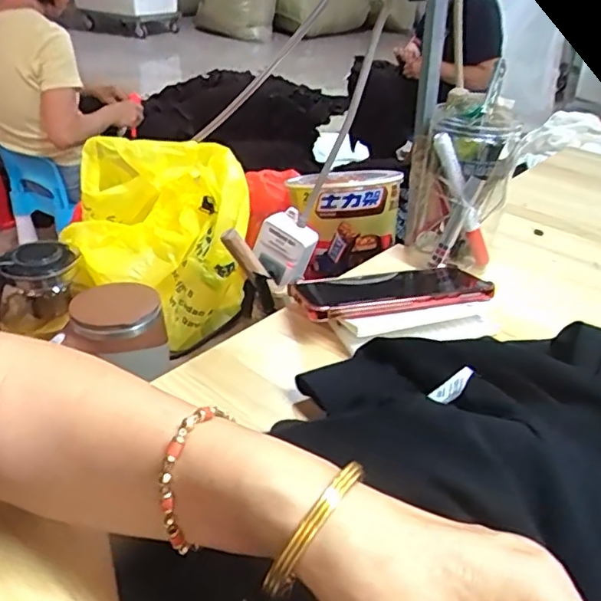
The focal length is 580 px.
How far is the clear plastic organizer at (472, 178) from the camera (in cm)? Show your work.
Opposite edges: (498, 60), (432, 266)
Physical size: about 21.4 cm
Size in the image = sqrt((498 - 432)^2 + (266 - 60)^2) = 216 px
Depth = focal length * physical size / size in the image = 580 * 21.4 / 216 = 57.5 cm
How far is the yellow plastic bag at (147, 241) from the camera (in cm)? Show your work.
Opposite edges: (171, 142), (171, 351)
Physical size: about 25.9 cm
Size in the image = 351 - 142 = 209 px
Depth = focal length * physical size / size in the image = 580 * 25.9 / 209 = 71.9 cm
